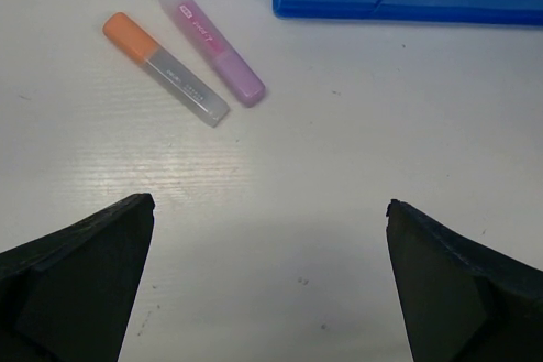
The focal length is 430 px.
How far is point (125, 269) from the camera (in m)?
0.126
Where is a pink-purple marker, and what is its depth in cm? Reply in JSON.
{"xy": [213, 58], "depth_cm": 34.9}
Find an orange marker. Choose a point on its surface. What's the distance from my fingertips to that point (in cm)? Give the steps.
Where the fingertips would meet: pixel (266, 207), depth: about 14.9 cm
Orange marker: pixel (165, 70), depth: about 34.3 cm
Forward = object depth - fingertip depth = 34.3 - 14.9 = 19.4 cm
Right of the fingertips: about -8.9 cm
Down from the fingertips: about -8.7 cm
Distance = sqrt(forward^2 + right^2 + down^2) = sqrt(19.4^2 + (-8.9)^2 + (-8.7)^2) = 23.0 cm
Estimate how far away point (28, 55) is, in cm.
34.4
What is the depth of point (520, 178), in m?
0.386
